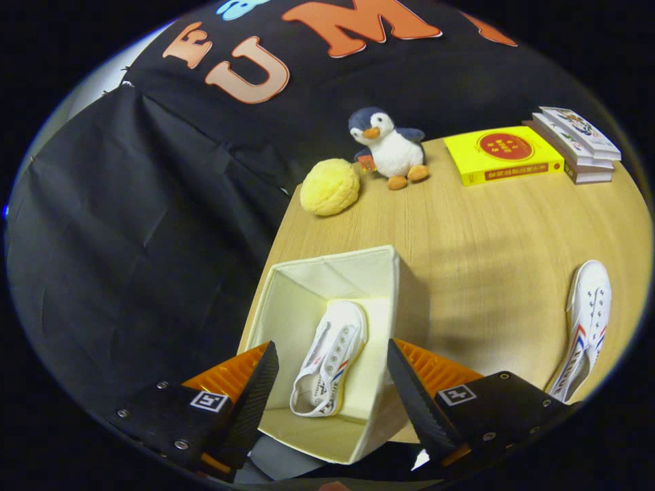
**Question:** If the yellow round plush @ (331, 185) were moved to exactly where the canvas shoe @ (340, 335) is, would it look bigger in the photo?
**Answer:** yes

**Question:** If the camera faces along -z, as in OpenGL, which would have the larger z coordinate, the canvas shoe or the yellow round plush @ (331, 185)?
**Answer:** the canvas shoe

